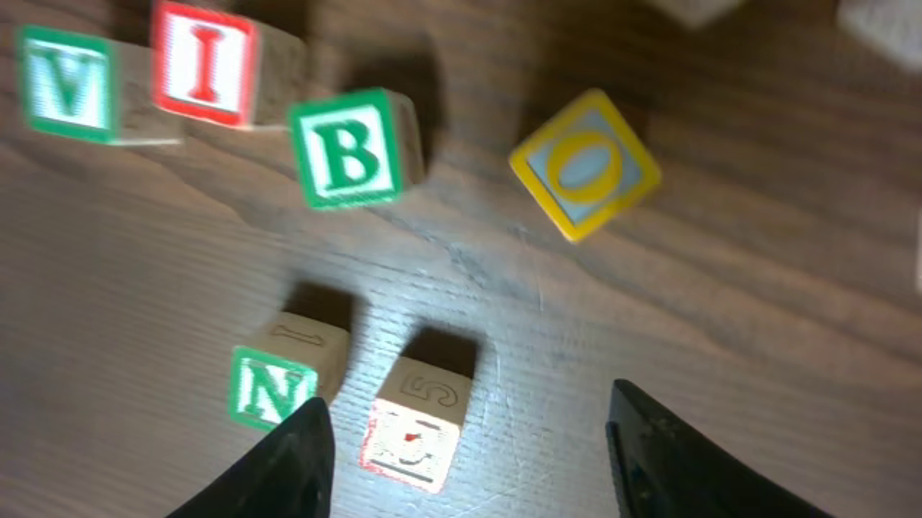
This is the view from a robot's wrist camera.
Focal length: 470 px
Which side of centre, left or right, is the only one the green-faced block at pixel x=274, y=383 is present in?
left
Should the operator aim the camera further left or right to push the green-faced block at pixel x=274, y=383 out of the frame sooner?
right
If you cropped rows off the top of the photo one at a time, which of the cube at pixel x=584, y=166 or the green-faced block at pixel x=274, y=383 would disappear first?
the cube
